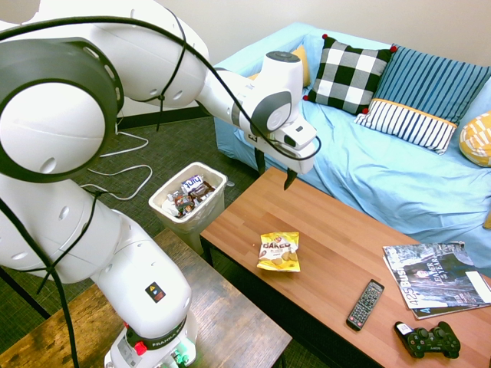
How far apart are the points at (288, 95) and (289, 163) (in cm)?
19.1
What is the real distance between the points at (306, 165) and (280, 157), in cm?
7.4
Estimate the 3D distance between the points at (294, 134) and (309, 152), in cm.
5.8
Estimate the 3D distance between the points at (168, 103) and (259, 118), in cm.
20.3
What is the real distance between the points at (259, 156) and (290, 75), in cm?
27.4
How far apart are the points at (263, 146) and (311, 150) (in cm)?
13.3
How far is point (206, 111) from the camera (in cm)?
63.1
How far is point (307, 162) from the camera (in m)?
0.68
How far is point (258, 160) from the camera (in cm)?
81.8
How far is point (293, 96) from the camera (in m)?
0.61
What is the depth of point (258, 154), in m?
0.80
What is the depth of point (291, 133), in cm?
64.9
